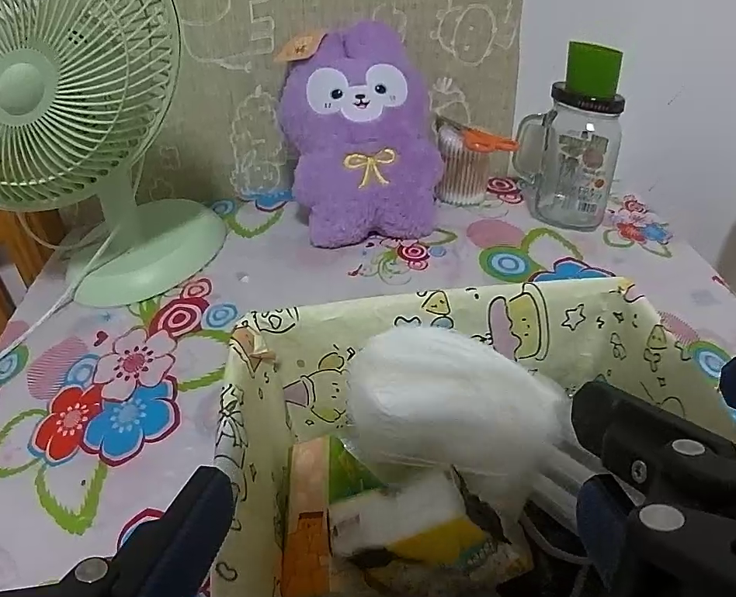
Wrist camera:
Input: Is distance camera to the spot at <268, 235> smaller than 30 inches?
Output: Yes.
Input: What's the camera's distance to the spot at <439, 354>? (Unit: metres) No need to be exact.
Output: ~0.14 metres.
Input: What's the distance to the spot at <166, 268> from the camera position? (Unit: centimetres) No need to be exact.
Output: ~40 centimetres.
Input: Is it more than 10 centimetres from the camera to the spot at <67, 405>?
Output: Yes.
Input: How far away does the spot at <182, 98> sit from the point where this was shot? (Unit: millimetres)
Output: ~456 millimetres.
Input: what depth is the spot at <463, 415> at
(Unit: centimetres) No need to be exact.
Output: ~14 centimetres.
